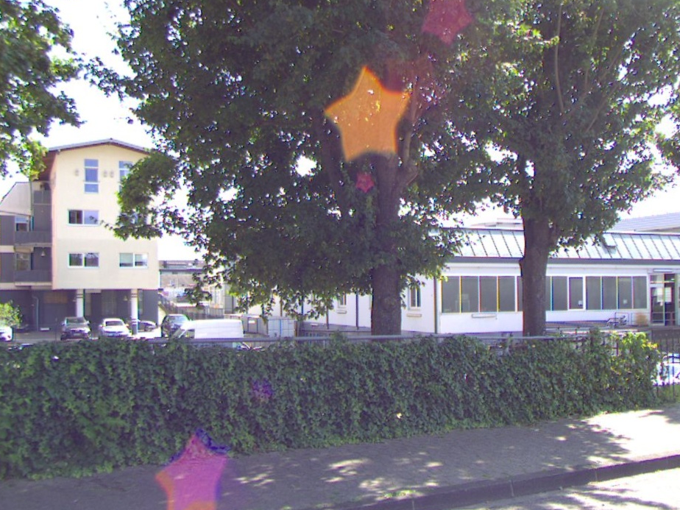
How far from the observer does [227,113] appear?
850 centimetres

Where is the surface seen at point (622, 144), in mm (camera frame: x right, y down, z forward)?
(4391, -1641, 11522)

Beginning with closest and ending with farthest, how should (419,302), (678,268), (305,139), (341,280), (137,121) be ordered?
(341,280), (137,121), (305,139), (419,302), (678,268)

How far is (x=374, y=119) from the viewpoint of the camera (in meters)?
8.65

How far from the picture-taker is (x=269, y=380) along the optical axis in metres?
6.97

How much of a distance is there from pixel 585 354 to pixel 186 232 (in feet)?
18.5

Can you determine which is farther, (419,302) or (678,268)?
(678,268)

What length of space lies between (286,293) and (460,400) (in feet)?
8.51

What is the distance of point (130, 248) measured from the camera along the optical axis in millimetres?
59494

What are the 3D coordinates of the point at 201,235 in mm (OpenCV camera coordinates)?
(-1987, -266, 10297)

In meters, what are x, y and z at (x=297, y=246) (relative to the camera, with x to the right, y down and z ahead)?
(-0.55, -0.10, 9.32)

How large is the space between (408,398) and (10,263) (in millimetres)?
61954

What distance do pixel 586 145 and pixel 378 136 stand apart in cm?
311

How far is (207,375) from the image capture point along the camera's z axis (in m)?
6.66

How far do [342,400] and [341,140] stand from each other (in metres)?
3.90

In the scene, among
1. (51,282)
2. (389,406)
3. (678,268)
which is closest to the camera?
(389,406)

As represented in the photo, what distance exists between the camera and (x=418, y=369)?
316 inches

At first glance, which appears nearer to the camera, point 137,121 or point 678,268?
point 137,121

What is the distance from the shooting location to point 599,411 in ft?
28.2

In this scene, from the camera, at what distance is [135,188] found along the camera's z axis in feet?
35.6

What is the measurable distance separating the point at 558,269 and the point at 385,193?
36699 mm

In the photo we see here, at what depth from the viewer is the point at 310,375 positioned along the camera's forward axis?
7273 mm

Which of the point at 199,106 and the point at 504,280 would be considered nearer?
the point at 199,106
